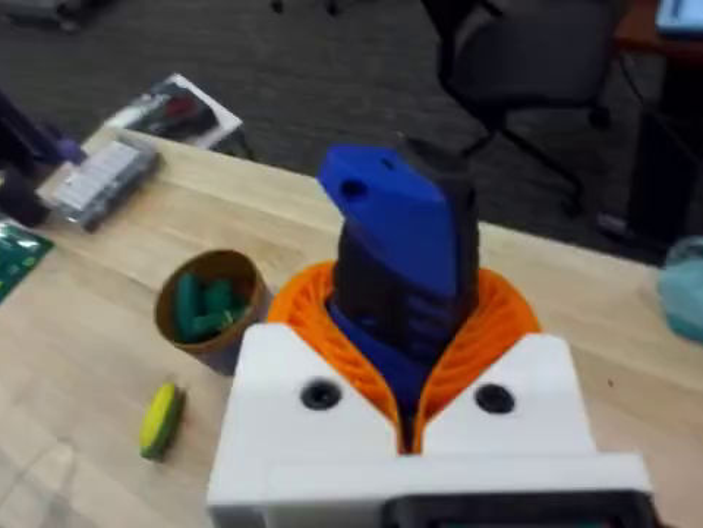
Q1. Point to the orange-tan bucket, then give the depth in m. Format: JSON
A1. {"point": [214, 305], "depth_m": 0.72}

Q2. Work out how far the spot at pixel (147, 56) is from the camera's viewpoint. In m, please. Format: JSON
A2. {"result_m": 3.36}

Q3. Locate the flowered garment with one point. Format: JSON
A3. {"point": null}

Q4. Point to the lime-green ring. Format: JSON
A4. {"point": null}

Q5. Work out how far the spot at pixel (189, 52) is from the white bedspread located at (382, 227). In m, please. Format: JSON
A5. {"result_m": null}

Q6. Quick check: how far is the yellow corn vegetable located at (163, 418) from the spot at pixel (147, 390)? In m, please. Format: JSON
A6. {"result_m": 0.08}

